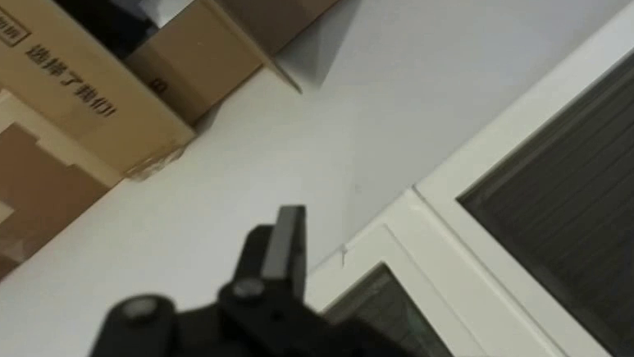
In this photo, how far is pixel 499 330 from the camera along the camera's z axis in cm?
30.6

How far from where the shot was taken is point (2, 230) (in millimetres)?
1095

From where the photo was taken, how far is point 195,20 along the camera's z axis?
3.347ft

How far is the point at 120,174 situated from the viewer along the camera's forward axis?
1105 millimetres

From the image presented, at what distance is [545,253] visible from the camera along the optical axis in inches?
12.60

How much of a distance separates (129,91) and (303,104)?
286mm

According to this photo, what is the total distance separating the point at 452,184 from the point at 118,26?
0.872 m

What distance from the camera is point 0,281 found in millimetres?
1149

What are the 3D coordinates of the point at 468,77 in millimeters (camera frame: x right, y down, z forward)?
(219, -145, 850)

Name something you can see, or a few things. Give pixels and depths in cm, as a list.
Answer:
- open cardboard box [22,47]: 92.7 cm

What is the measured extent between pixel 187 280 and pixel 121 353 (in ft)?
2.728

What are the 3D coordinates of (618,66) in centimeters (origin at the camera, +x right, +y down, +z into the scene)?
(18.9, -7.0, 36.3)

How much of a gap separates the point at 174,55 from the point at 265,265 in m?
0.971

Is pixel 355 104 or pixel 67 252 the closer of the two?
pixel 355 104

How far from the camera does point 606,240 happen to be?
1.003 feet

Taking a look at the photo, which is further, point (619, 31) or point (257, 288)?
point (619, 31)

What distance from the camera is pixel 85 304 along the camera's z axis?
990 mm

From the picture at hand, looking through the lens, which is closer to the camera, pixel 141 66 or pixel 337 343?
pixel 337 343
